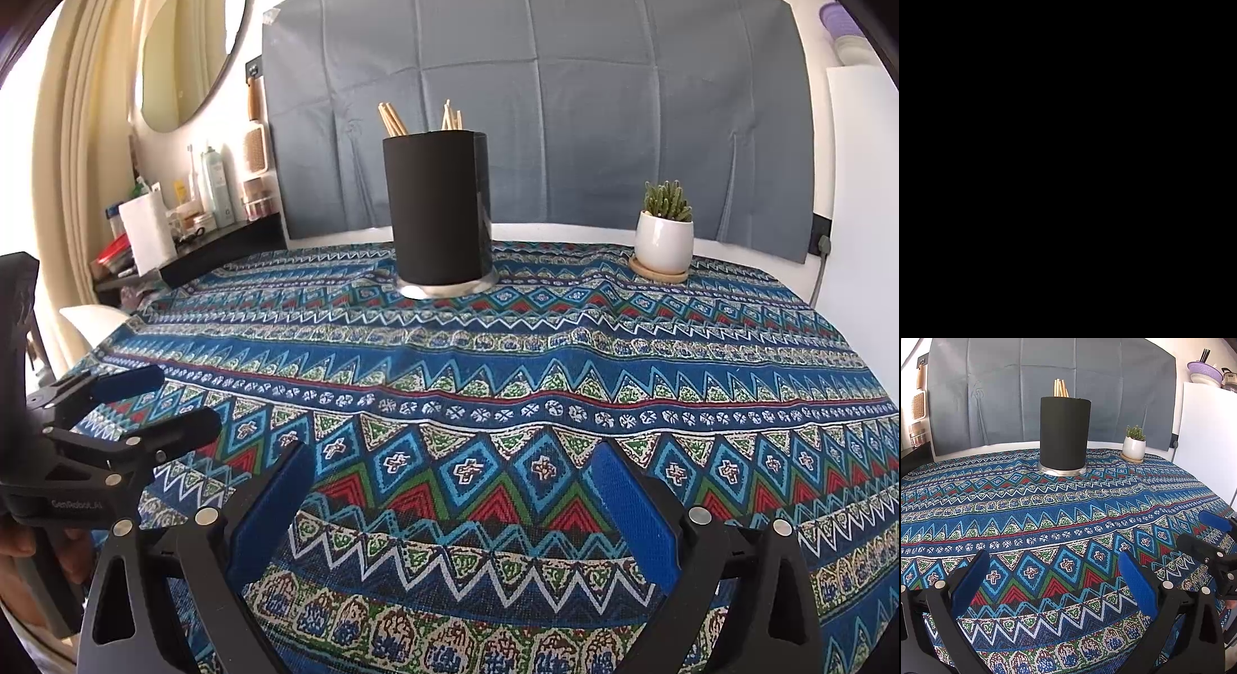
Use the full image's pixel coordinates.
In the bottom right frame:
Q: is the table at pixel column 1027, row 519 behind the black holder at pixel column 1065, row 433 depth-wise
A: No.
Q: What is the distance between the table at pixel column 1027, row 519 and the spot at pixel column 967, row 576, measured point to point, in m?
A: That's roughly 0.139 m.
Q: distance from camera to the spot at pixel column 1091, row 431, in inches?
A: That's 23.7 in.
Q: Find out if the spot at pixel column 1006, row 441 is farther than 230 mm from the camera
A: Yes.
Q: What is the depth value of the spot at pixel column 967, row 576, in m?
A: The depth is 0.069 m.
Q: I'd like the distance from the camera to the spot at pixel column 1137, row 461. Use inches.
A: The depth is 18.4 in.
